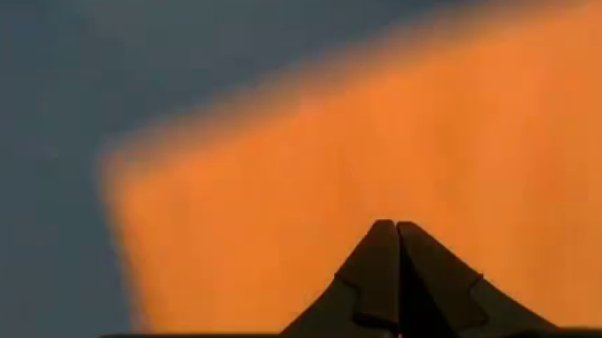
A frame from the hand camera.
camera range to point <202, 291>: 19.5 centimetres
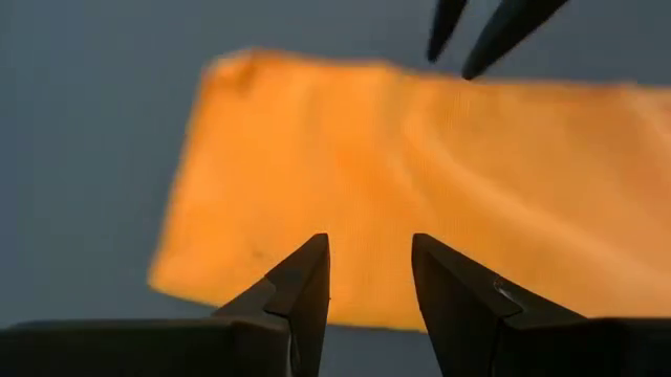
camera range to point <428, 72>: 21.9 centimetres
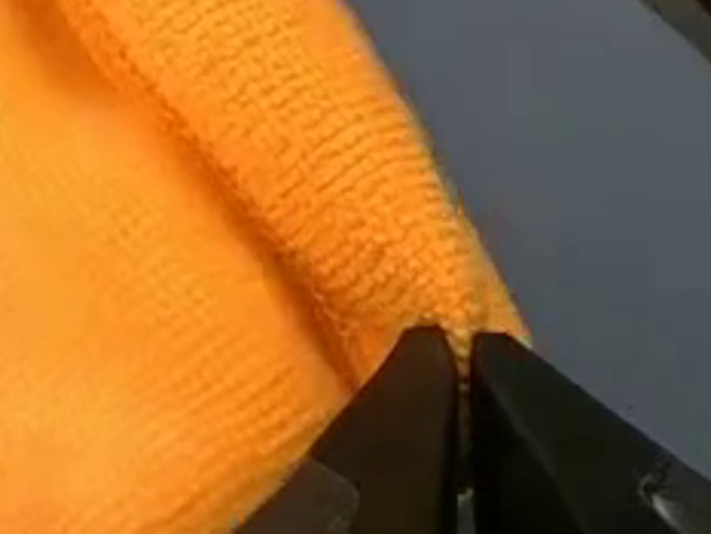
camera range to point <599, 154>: 14.4 centimetres
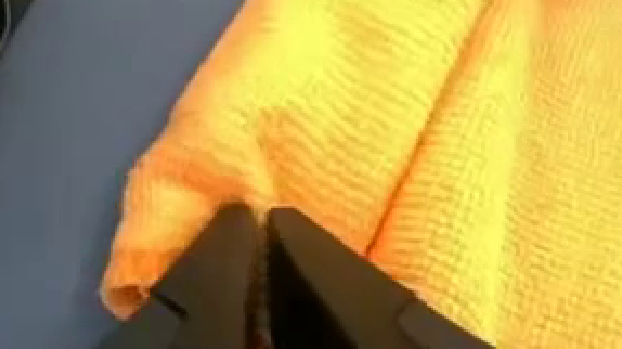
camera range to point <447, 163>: 12.2 centimetres
